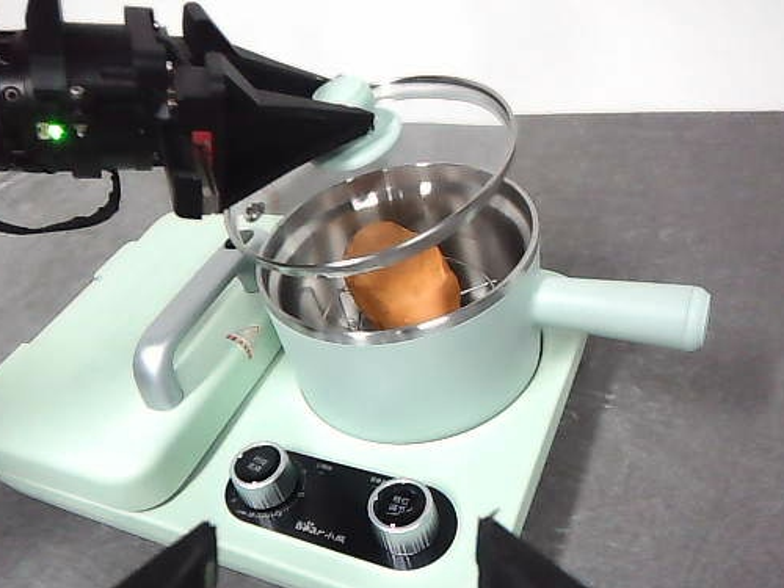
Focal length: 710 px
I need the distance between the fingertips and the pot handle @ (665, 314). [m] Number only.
0.269
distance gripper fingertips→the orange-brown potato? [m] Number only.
0.262
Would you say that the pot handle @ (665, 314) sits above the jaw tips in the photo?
yes
